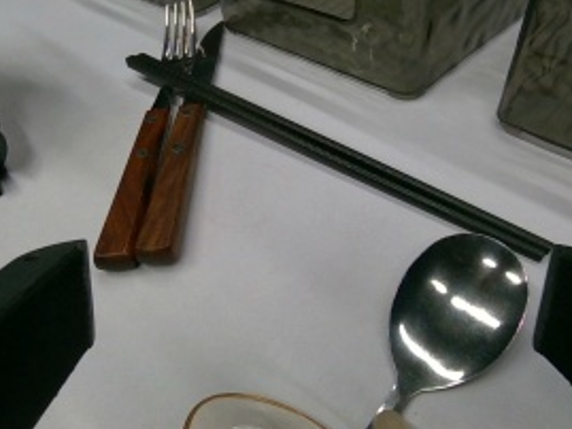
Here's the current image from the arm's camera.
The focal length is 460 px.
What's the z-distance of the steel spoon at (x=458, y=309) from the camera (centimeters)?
14.1
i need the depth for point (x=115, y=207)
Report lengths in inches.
7.4
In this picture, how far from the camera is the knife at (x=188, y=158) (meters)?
0.206
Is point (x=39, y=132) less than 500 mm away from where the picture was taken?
Yes
